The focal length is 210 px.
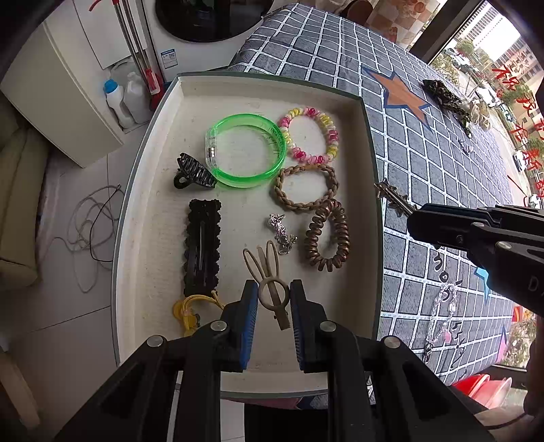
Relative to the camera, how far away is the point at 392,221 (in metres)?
0.205

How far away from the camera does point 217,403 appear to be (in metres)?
0.046

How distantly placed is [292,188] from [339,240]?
0.209ft

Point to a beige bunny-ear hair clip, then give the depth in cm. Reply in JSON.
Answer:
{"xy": [269, 272], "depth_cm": 13.0}

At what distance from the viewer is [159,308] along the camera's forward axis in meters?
0.155

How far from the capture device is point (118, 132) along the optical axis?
2.290ft

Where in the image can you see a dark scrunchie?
[445, 95]

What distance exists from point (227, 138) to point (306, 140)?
81 mm

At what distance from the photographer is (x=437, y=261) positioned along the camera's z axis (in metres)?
0.206

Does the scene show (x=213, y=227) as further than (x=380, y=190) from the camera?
Yes

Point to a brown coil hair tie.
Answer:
[328, 237]

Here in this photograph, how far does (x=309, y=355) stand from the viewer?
0.069 m

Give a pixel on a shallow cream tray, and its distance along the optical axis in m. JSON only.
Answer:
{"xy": [238, 101], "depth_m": 0.202}

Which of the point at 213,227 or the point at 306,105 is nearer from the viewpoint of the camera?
the point at 213,227

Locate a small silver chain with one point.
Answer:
(282, 232)

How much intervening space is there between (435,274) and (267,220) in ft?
0.714

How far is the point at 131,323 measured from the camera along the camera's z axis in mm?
143

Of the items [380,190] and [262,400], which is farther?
[262,400]

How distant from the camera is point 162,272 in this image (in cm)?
16.1

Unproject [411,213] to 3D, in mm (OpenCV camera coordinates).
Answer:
(84, -11, 109)

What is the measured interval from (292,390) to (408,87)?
0.497 m

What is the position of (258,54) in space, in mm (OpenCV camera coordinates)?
(-22, -254, 220)

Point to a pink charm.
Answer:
(447, 337)
